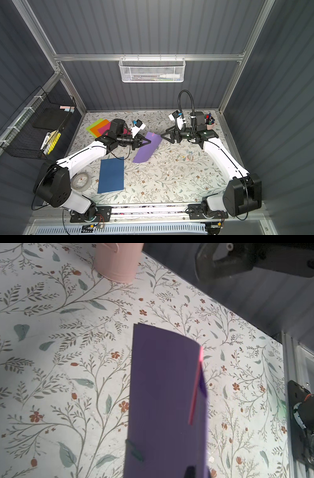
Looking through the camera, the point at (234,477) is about 32 centimeters away.
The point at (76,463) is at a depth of 28 centimeters.
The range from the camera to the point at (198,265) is 12 centimeters.
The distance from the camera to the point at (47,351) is 35 centimeters.
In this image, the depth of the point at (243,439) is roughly 36 centimeters.
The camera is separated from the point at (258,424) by 39 centimeters.
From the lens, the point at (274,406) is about 43 centimeters away.
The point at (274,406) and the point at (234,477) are 19 centimeters apart.
